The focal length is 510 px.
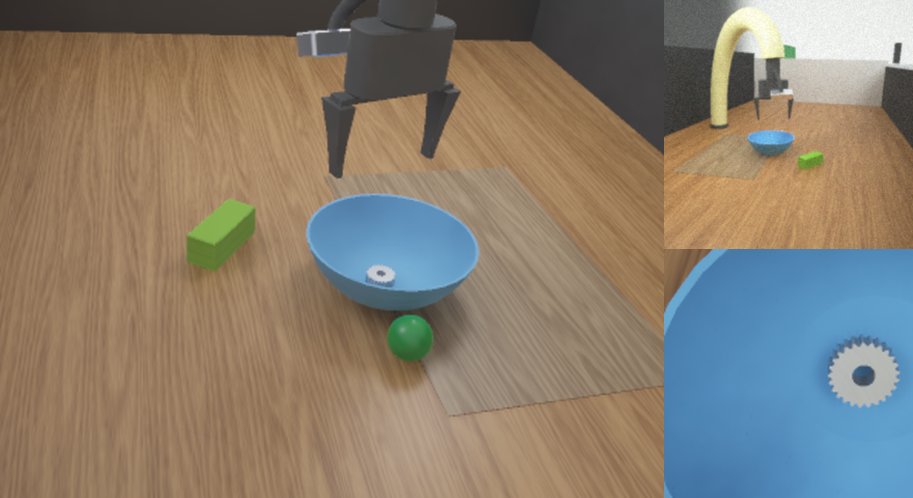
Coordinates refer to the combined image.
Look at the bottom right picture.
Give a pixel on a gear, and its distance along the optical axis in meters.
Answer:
[868,383], 0.224 meters

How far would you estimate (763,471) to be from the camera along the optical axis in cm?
23.5

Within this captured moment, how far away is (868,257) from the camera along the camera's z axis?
0.203 m

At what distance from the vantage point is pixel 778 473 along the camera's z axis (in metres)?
0.239

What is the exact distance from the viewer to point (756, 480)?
0.761ft

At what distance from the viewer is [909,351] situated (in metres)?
0.226

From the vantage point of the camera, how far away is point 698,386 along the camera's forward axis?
20.7 cm

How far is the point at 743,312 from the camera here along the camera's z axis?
0.205 meters
